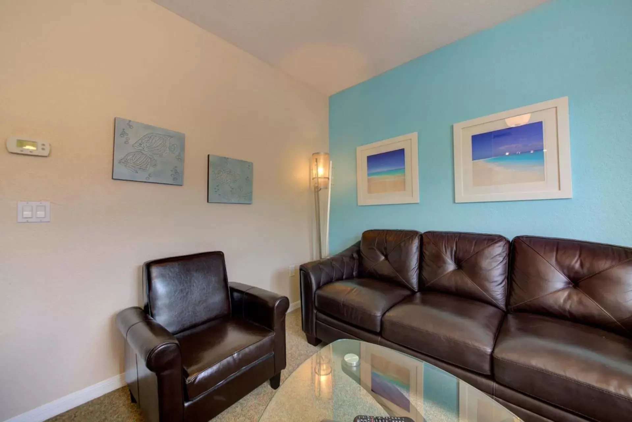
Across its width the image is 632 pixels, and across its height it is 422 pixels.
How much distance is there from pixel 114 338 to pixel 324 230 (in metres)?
2.19

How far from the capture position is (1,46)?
1.21 meters

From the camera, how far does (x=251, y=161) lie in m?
2.31

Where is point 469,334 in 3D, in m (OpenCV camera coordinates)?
(0.83, 0.67, 1.25)

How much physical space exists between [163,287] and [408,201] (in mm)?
2235

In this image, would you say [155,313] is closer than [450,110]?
Yes

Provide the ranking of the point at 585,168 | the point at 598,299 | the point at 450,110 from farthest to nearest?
the point at 450,110 > the point at 585,168 > the point at 598,299

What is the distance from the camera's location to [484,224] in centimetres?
200

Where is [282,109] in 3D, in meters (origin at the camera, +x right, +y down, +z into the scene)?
(-0.38, -1.14, 2.62)

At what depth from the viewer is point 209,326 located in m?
1.51

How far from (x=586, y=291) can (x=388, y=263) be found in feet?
4.05

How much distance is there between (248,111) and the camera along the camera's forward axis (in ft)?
7.54

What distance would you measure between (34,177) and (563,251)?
3.23 m

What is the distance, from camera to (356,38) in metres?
2.12

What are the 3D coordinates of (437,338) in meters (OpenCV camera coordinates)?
(0.69, 0.73, 1.32)

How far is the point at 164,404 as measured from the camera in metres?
1.00

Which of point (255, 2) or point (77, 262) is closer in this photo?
point (77, 262)

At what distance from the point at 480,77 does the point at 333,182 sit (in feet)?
5.94

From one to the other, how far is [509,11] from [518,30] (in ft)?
0.53

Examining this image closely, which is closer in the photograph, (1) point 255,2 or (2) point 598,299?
(2) point 598,299

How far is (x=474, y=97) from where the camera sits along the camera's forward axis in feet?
6.75

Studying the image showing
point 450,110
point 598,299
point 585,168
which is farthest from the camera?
point 450,110

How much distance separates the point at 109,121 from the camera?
4.97 feet
